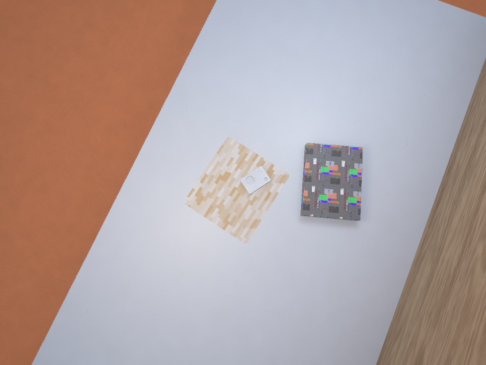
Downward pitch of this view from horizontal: 81°
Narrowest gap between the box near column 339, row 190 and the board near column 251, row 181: 4.1 in
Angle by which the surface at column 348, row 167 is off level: 0°
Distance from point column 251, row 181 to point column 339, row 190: 11.2 in
